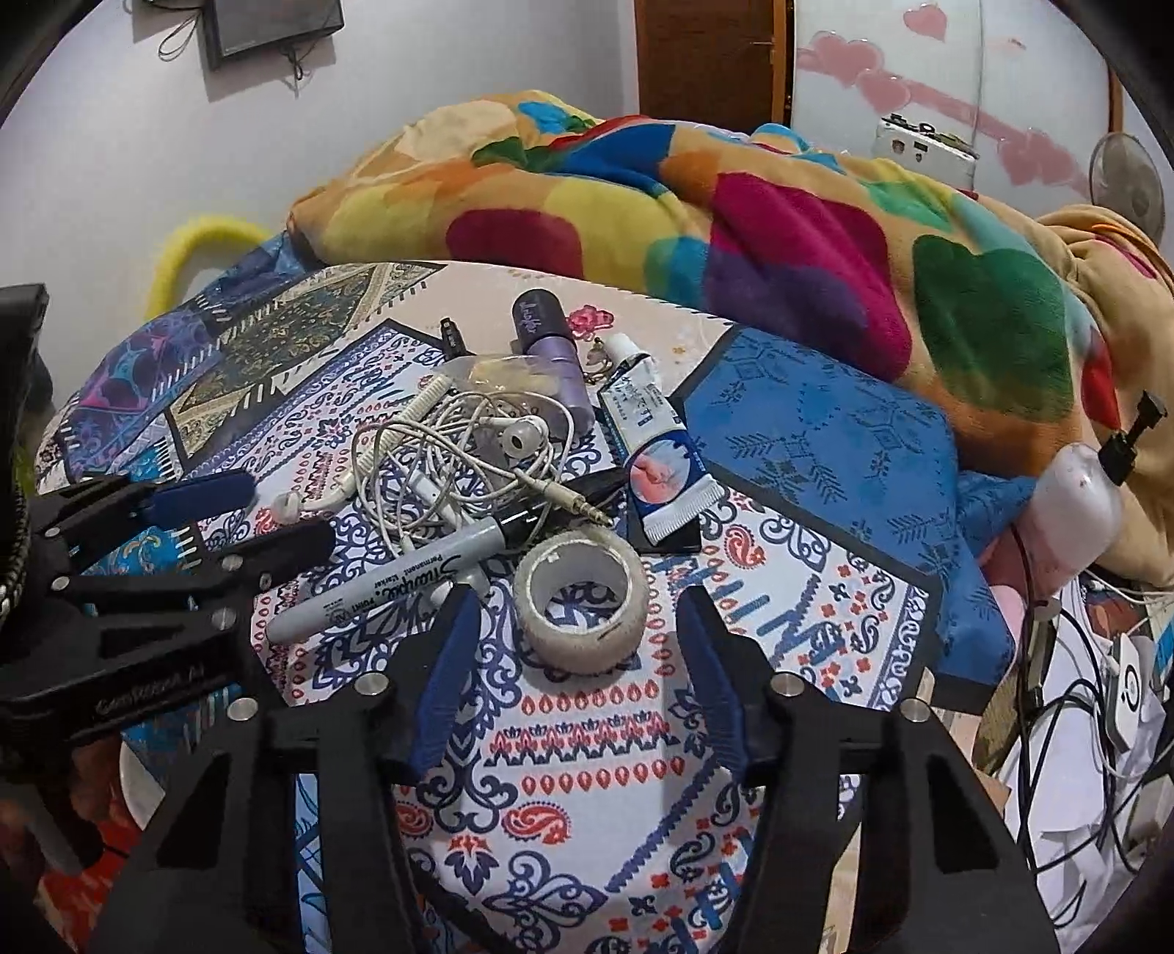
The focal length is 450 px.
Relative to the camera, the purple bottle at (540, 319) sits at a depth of 19.7 cm.
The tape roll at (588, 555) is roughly 3.5 cm across.
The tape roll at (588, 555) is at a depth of 12.5 cm.
